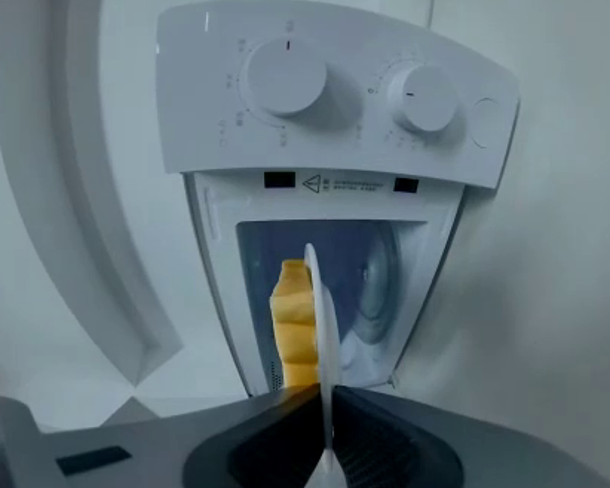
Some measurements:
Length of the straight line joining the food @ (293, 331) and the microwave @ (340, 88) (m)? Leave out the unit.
0.131
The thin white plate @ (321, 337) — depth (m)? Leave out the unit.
0.099
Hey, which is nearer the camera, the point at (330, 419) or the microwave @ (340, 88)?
point at (330, 419)
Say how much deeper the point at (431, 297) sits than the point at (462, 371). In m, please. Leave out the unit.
0.067
